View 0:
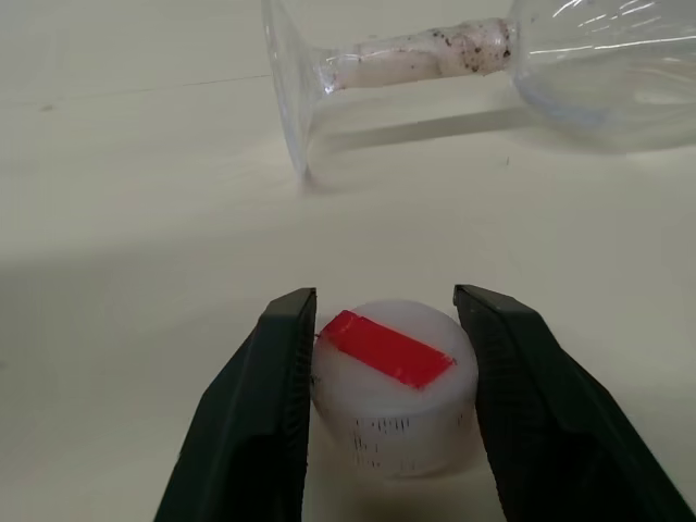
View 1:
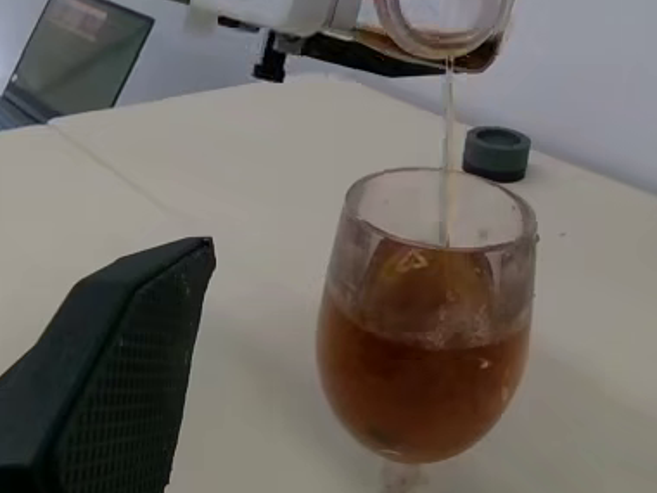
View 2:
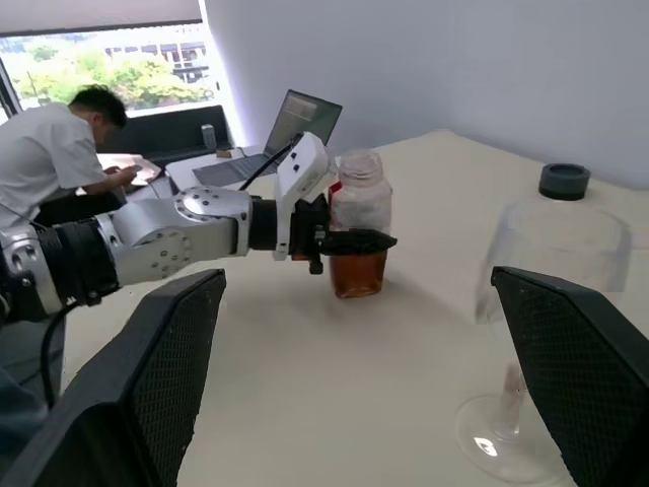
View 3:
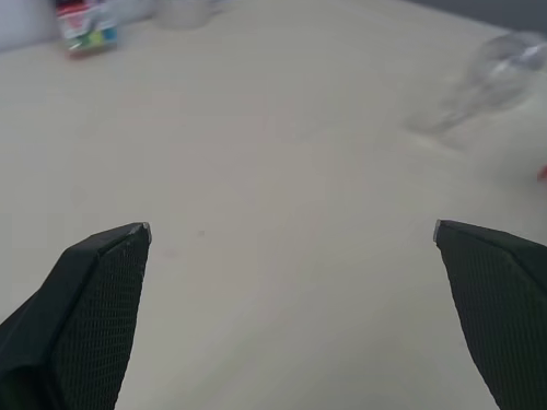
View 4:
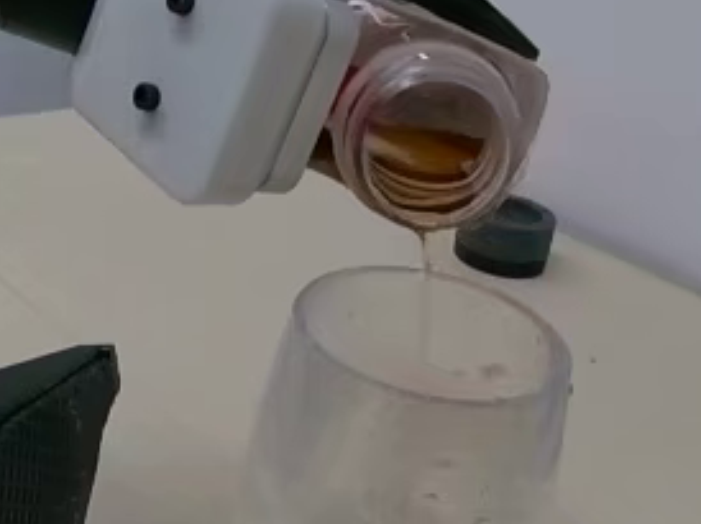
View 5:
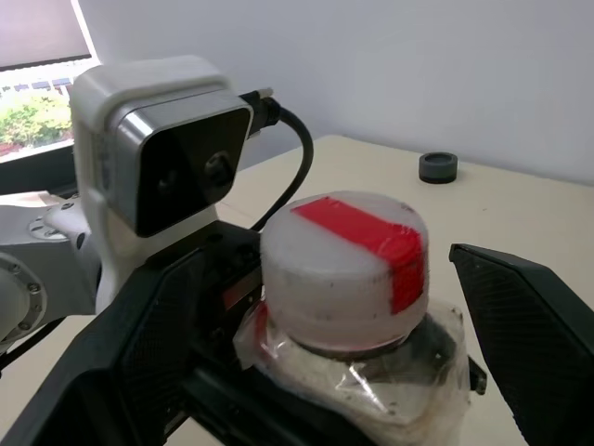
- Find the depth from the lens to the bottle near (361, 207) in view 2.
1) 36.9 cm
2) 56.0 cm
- 1) 36.9 cm
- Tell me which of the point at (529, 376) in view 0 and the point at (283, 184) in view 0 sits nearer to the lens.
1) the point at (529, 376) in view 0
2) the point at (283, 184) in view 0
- 1) the point at (529, 376) in view 0
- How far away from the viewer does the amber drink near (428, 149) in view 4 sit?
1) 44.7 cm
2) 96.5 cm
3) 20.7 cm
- 3) 20.7 cm
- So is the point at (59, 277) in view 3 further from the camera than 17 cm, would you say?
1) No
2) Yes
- 1) No
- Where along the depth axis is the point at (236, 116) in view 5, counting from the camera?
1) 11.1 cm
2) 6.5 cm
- 1) 11.1 cm
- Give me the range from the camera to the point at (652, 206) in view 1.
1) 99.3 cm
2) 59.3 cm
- 2) 59.3 cm
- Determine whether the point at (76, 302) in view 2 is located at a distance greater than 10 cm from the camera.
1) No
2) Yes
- 2) Yes
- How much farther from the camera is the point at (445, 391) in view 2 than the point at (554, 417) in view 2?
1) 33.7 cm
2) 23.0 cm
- 2) 23.0 cm
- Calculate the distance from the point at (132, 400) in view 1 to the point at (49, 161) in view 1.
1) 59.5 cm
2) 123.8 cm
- 1) 59.5 cm
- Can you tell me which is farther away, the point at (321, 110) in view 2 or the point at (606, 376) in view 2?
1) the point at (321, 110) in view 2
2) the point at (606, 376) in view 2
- 1) the point at (321, 110) in view 2
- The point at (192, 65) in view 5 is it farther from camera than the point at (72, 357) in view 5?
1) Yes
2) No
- 1) Yes
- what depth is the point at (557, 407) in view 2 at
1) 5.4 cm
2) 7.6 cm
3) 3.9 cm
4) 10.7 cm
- 2) 7.6 cm
